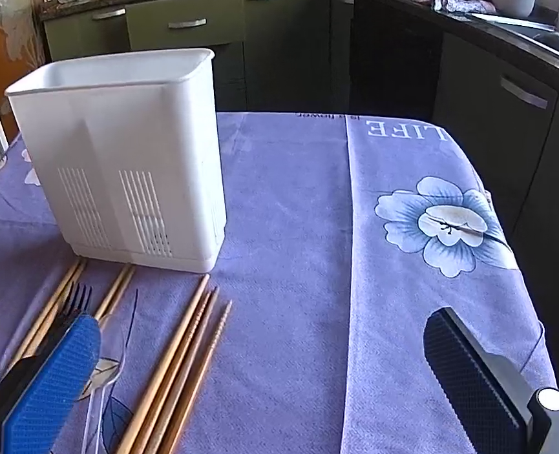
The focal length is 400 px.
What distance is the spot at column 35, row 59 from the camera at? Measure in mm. 1323 millimeters
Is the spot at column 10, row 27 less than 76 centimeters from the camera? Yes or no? No
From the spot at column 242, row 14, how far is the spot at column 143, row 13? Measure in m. 0.400 meters
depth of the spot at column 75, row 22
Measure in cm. 135.9 centimeters
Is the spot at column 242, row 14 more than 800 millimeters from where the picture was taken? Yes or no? Yes
